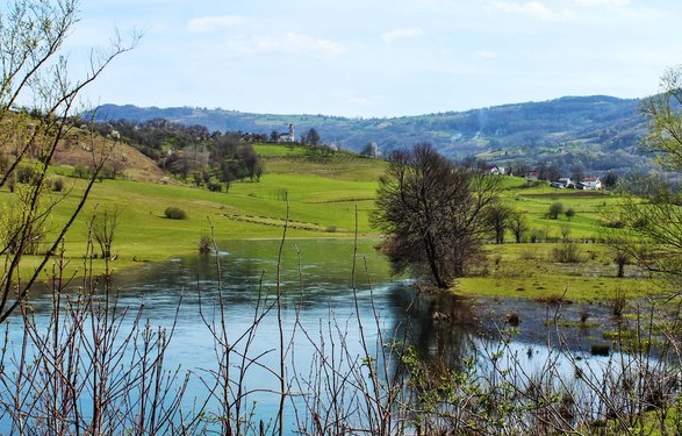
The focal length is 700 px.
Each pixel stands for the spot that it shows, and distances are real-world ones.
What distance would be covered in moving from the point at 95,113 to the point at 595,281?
4242 centimetres

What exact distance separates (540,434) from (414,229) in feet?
129

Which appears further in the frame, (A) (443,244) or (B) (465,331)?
(A) (443,244)

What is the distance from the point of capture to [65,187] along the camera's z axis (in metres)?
16.8

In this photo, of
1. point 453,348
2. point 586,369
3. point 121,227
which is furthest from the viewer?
point 121,227

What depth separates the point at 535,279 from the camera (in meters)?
49.3

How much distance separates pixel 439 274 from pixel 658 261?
2588 centimetres

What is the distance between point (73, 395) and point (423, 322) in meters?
31.7

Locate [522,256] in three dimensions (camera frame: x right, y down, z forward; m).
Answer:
(16.95, 3.59, 65.22)

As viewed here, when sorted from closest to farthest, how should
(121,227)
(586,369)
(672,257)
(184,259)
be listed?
(672,257)
(586,369)
(184,259)
(121,227)

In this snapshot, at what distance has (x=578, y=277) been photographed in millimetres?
51345

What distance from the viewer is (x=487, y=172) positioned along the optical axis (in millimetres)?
61466

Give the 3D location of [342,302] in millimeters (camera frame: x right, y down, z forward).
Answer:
(86, 4848, 40502)

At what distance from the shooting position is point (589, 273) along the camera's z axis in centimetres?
5493

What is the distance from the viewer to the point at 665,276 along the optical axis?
2160 cm

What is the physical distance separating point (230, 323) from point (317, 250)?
40.8 m

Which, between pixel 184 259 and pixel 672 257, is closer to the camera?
pixel 672 257

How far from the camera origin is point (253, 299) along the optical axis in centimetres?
4025

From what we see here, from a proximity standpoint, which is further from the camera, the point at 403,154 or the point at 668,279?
the point at 403,154

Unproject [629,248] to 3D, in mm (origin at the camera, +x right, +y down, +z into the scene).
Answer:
(9058, 954, 21758)

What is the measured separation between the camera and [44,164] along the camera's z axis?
12490 millimetres

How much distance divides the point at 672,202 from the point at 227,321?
1992cm

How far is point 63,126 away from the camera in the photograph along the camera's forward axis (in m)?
12.7
